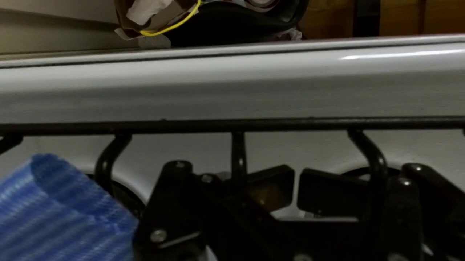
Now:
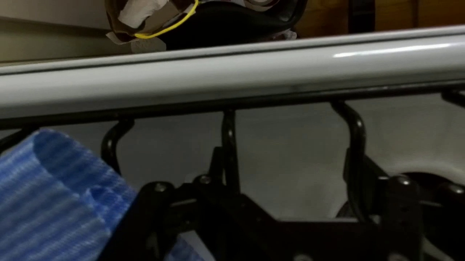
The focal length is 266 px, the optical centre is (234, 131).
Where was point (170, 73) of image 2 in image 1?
[164, 70]
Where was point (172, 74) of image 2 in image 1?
[166, 71]
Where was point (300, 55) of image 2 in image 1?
[277, 58]
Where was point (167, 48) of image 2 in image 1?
[171, 44]
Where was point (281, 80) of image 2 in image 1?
[259, 79]
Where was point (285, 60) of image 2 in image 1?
[263, 62]
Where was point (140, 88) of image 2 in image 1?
[138, 82]
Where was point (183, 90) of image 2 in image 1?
[174, 85]
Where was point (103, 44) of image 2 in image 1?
[112, 38]
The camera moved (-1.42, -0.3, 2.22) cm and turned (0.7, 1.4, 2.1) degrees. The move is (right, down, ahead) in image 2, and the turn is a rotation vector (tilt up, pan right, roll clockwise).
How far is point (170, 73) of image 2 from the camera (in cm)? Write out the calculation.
Same point in image 1: (164, 70)
Lens distortion: small
Corrected for the turn = (164, 70) rotated by (-0.7, -1.4, -2.1) degrees = (155, 76)
Shift in x = 155 - 170 = -15 px
Pixels from centre = 155 - 234 = -79 px
Depth = (focal length * move right - pixels from centre * move ahead) / shift = (266 * (-1.42) - (-79) * 2.22) / (-15) = (-377.72 - (-175.38)) / (-15) = -202.34 / (-15) = 13.5 cm
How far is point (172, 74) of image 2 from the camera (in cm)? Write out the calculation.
Same point in image 1: (166, 71)
Lens distortion: small
Corrected for the turn = (166, 71) rotated by (-0.7, -1.4, -2.1) degrees = (157, 77)
Shift in x = 157 - 172 = -15 px
Pixels from centre = 157 - 234 = -77 px
Depth = (focal length * move right - pixels from centre * move ahead) / shift = (266 * (-1.42) - (-77) * 2.22) / (-15) = (-377.72 - (-170.94)) / (-15) = -206.78 / (-15) = 13.8 cm
